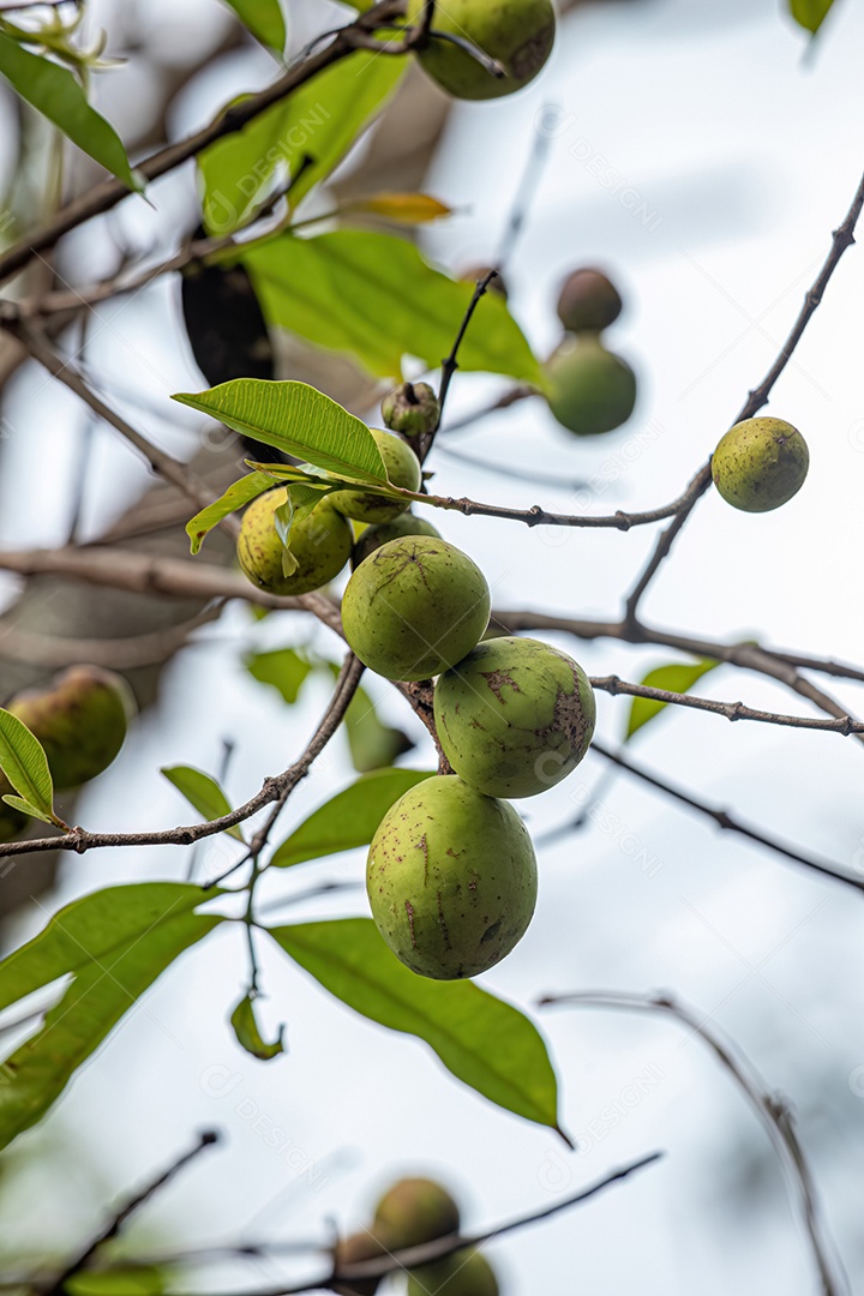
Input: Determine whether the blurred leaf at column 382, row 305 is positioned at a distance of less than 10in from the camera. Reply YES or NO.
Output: NO
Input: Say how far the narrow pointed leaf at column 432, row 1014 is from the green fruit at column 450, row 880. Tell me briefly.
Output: roughly 3.5in
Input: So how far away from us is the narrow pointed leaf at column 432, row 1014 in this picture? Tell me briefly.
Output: Depth: 16.9in.
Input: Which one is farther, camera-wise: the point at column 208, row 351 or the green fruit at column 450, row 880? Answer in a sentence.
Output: The point at column 208, row 351 is the farther one.
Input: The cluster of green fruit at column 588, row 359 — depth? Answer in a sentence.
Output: It's roughly 22.1in from the lens.
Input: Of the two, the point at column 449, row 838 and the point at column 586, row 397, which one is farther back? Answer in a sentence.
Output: The farther one is the point at column 586, row 397.
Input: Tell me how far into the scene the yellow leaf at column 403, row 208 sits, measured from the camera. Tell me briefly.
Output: Looks like 20.6in.
